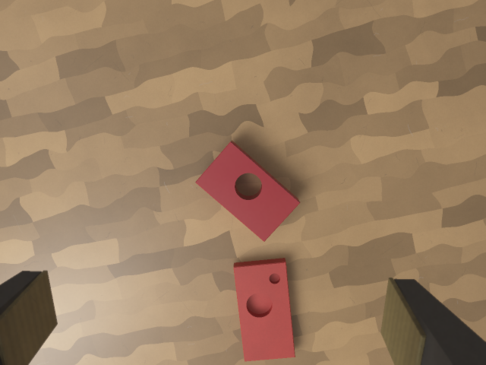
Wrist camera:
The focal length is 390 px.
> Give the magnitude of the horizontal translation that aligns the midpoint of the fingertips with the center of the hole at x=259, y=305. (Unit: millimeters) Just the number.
82
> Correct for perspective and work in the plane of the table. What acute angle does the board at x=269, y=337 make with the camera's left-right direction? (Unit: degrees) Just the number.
84
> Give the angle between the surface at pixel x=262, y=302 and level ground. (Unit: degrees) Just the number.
0
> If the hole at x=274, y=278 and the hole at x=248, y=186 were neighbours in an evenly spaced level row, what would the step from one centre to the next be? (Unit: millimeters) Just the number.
69
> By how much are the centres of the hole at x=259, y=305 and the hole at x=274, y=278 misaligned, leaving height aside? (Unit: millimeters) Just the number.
23
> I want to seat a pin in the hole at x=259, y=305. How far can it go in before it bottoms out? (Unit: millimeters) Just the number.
5
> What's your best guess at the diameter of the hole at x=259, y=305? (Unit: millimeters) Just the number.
19
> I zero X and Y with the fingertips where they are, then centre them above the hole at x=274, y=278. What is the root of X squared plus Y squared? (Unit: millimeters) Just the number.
66
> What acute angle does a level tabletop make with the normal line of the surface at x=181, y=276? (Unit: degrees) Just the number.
90
